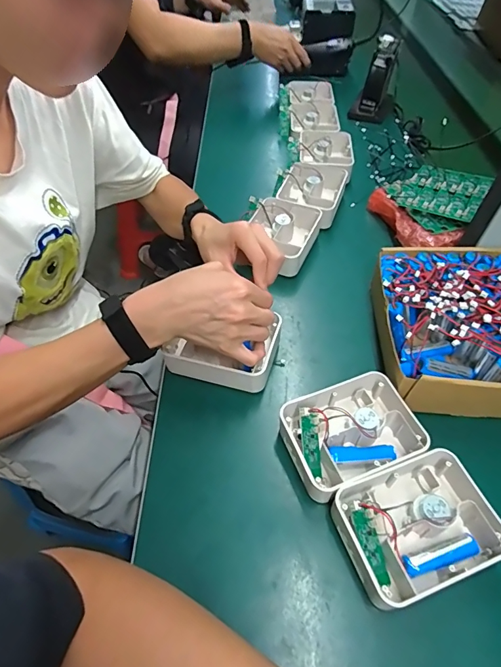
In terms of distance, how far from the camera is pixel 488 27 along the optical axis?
1.292 metres

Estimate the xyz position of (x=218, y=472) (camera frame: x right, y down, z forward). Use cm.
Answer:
(-3.4, 14.4, 42.2)

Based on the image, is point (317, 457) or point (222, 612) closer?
point (222, 612)

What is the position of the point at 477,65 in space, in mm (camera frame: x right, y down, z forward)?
(726, -861, 1307)

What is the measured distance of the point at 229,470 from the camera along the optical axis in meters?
0.423

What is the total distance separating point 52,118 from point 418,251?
497mm

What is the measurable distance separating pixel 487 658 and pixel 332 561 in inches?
5.23

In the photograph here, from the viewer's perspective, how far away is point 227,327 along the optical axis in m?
0.408

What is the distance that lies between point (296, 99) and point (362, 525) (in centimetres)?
88.2

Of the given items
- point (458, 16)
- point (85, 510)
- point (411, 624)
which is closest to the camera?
point (411, 624)

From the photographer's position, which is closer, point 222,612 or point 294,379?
point 222,612

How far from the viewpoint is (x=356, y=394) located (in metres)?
0.461

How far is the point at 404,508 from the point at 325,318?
10.49 inches

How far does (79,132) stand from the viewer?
0.562 meters

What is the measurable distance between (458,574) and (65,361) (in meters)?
0.384

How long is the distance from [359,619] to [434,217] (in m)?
0.536

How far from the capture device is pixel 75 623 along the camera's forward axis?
0.923 ft

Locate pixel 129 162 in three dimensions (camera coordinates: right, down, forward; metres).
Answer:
(-0.186, -0.263, 0.628)

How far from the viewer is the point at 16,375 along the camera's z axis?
377mm

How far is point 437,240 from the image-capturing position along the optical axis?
0.590m

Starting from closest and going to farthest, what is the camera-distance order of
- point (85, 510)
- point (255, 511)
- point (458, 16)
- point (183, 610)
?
point (183, 610) → point (255, 511) → point (85, 510) → point (458, 16)

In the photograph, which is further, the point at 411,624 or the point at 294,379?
the point at 294,379

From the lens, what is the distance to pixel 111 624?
0.942ft
